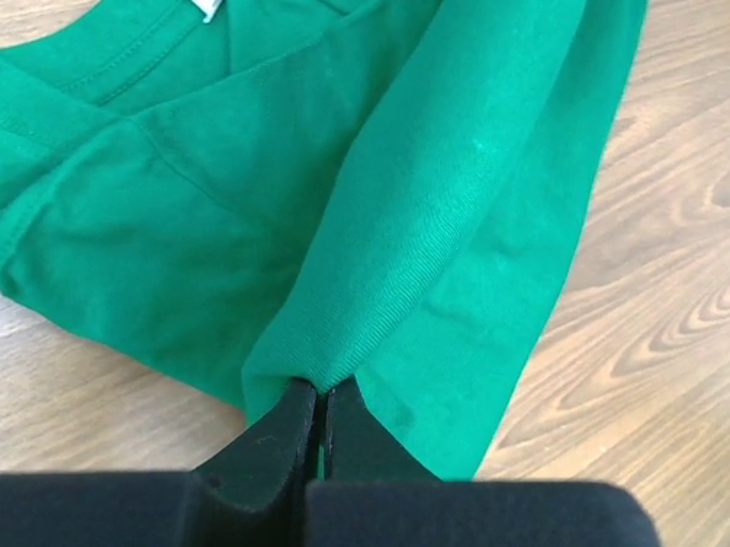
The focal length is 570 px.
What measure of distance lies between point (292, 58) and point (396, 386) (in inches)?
5.78

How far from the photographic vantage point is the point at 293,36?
232 mm

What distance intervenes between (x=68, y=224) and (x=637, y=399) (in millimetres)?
325

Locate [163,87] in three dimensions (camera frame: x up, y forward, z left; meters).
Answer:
(0.069, 0.212, 0.075)

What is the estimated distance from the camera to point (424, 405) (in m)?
0.265

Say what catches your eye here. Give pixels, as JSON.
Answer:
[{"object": "t-shirt", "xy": [318, 209]}]

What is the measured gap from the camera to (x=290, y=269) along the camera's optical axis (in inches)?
8.89

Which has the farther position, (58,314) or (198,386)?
(198,386)

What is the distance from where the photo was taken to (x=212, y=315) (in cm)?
21.4

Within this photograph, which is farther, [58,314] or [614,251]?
[614,251]

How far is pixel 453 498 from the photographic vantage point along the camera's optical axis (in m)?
0.033

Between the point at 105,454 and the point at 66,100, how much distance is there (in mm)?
127

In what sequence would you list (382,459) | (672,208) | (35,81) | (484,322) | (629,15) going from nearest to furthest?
1. (382,459)
2. (35,81)
3. (484,322)
4. (629,15)
5. (672,208)

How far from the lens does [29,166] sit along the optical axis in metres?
0.188

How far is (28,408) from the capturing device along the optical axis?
19.3 cm

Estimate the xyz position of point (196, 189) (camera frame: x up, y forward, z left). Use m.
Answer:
(0.032, 0.215, 0.064)

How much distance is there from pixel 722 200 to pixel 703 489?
196mm

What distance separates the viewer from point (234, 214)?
22.0cm
